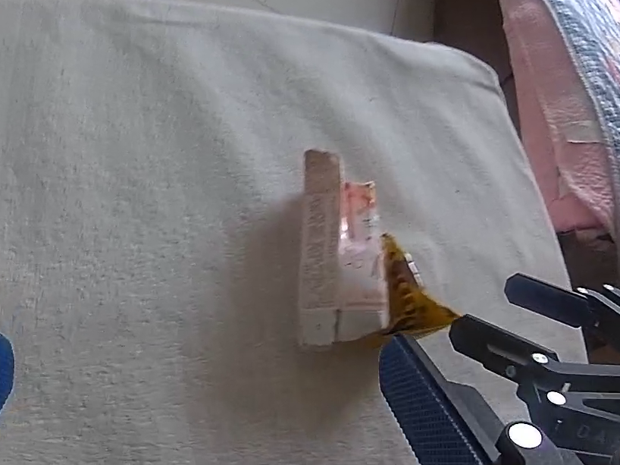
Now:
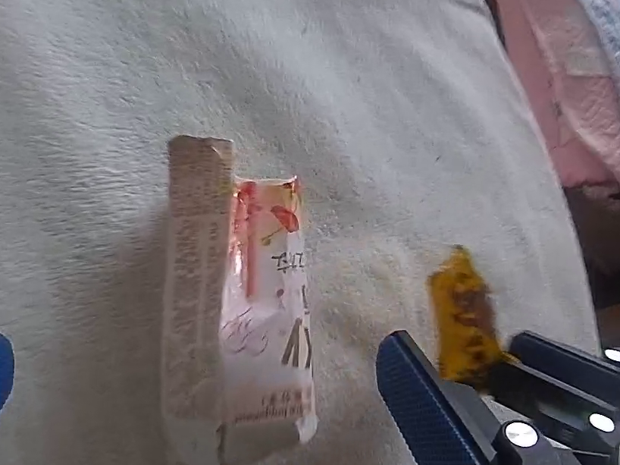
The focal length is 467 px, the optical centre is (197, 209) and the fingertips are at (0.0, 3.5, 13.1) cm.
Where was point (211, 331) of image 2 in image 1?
[333, 253]
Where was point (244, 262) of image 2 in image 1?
[347, 223]
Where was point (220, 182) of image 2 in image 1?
[335, 176]
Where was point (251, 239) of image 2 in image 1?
[350, 211]
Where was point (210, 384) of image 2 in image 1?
[332, 283]
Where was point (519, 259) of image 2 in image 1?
[516, 265]
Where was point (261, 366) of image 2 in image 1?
[361, 275]
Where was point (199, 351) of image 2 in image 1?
[325, 265]
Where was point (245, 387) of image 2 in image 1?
[352, 285]
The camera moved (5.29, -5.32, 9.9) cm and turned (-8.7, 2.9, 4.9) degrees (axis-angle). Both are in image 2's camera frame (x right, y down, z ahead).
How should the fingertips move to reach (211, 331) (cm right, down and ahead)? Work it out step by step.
Match in image 1: (333, 253)
Lens distortion: small
With the camera's turn undone = (333, 253) rotated by (8.7, -2.9, -4.9) degrees = (308, 171)
Shift in y = 171 - 331 = -160 px
Pixels from centre = 171 - 209 = -38 px
Depth = (focal length * move down - pixels from centre * move ahead) / shift = (467 * (-5.32) - (-38) * 9.9) / (-160) = (-2484.44 - (-376.2)) / (-160) = -2108.24 / (-160) = 13.2 cm
Right of the camera = (x - centre x) * depth / focal length = (211 - 197) * 13.2 / 467 = 0.4 cm
Down from the camera = (y - centre y) * depth / focal length = (331 - 209) * 13.2 / 467 = 3.4 cm
Offset = (right, down, depth) - fingertips = (0.4, 3.4, 13.2) - (0.0, 3.5, 13.1) = (0.4, -0.1, 0.1) cm
Would closing now pinch that exact spot? yes
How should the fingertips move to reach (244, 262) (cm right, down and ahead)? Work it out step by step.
Match in image 1: (347, 223)
Lens distortion: small
With the camera's turn undone = (347, 223) rotated by (8.7, -2.9, -4.9) degrees = (320, 140)
Shift in y = 140 - 262 = -122 px
Pixels from centre = 140 - 209 = -69 px
Depth = (focal length * move down - pixels from centre * move ahead) / shift = (467 * (-5.32) - (-69) * 9.9) / (-122) = (-2484.44 - (-683.1)) / (-122) = -1801.34 / (-122) = 14.8 cm
Right of the camera = (x - centre x) * depth / focal length = (244 - 197) * 14.8 / 467 = 1.5 cm
Down from the camera = (y - centre y) * depth / focal length = (262 - 209) * 14.8 / 467 = 1.7 cm
Offset = (right, down, depth) - fingertips = (1.5, 1.7, 14.8) - (0.0, 3.5, 13.1) = (1.5, -1.8, 1.7) cm
Would closing now pinch that exact spot? no
